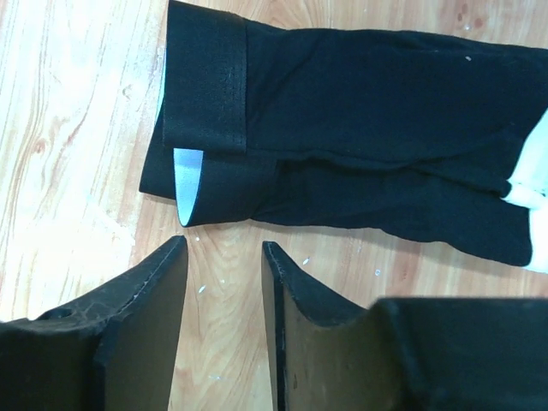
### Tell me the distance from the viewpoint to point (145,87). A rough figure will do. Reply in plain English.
About 0.17 metres from the camera.

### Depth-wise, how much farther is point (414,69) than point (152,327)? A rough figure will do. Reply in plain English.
Just about 0.07 metres.

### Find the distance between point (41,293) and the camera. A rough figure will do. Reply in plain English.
It's about 0.16 metres away.

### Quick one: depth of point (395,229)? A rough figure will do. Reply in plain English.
It's about 0.17 metres away.

